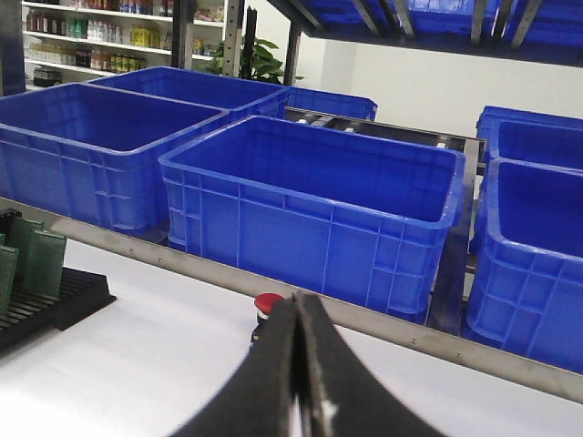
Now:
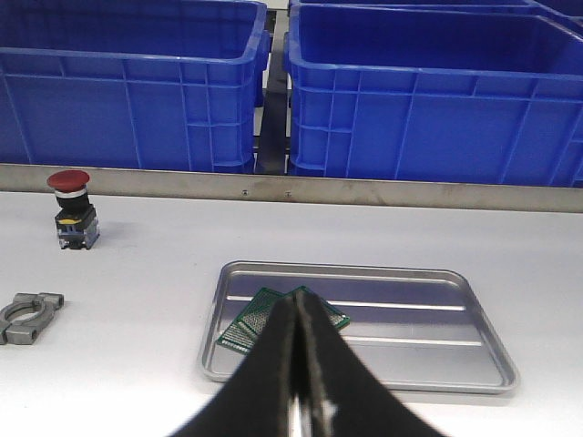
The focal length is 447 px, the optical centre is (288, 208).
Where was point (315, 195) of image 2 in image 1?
[488, 364]
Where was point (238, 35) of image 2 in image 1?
[430, 178]
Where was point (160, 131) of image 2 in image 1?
[348, 266]
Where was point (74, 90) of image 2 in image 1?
[287, 220]
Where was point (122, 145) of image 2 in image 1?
[312, 269]
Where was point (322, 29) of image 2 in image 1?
[519, 185]
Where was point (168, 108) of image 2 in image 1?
[360, 250]
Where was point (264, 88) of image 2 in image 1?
hidden
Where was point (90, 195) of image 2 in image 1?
hidden
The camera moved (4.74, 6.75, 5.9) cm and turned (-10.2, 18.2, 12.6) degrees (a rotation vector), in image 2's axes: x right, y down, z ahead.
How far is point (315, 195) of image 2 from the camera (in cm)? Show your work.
In image 1: (488, 364)
Lens distortion: small
Corrected for the turn = (488, 364) rotated by (10.2, -18.2, -12.6) degrees = (348, 243)
Shift in y = 243 − 195 = 48 px
Pixels from centre = 243 − 208 = 35 px
Depth = (focal length × move down − pixels from centre × move ahead) / shift = (447 × 6.75 − 35 × 5.9) / 48 = (3017.25 − 206.5) / 48 = 2810.75 / 48 = 58.6 cm
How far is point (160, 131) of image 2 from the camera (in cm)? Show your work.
In image 1: (348, 266)
Lens distortion: small
Corrected for the turn = (348, 266) rotated by (10.2, -18.2, -12.6) degrees = (208, 187)
Shift in y = 187 − 131 = 56 px
Pixels from centre = 187 − 208 = -21 px
Depth = (focal length × move down − pixels from centre × move ahead) / shift = (447 × 6.75 − (-21) × 5.9) / 56 = (3017.25 − (-123.9)) / 56 = 3141.15 / 56 = 56.1 cm
